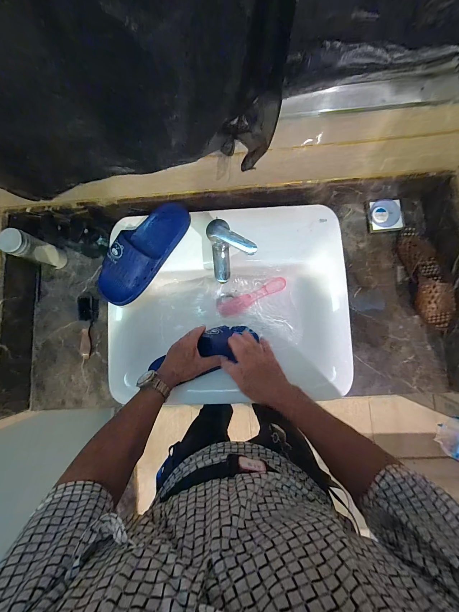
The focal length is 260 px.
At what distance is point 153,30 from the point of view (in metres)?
0.230

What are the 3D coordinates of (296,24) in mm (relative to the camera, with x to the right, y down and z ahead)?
(70, -295, 268)

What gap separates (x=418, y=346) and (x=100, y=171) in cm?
79.9

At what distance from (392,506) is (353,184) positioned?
613 millimetres

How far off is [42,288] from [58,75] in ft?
1.817

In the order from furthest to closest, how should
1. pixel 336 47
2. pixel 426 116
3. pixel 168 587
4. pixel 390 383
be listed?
pixel 390 383
pixel 426 116
pixel 336 47
pixel 168 587

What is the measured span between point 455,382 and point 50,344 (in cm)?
103.2

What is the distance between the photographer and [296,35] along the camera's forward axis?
10.97 inches

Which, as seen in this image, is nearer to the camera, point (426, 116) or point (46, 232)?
point (426, 116)

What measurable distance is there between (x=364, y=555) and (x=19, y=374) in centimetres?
77.0

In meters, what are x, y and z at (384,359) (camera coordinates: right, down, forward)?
(0.397, 0.137, 0.658)

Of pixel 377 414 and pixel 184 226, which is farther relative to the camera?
pixel 377 414

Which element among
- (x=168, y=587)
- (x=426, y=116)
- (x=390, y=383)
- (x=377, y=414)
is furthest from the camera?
(x=377, y=414)

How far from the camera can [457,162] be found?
22.31 inches

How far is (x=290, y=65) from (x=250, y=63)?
6.1cm

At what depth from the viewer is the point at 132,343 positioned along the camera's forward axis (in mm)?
609

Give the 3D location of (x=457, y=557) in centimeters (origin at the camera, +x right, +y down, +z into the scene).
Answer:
(19.7, 21.8, 22.2)

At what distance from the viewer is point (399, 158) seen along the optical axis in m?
0.546

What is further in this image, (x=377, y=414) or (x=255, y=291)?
(x=377, y=414)

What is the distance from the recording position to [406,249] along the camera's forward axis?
65.3 centimetres

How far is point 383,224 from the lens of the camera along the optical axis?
667mm

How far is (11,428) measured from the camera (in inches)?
23.33

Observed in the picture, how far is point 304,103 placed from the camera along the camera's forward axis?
36.0cm
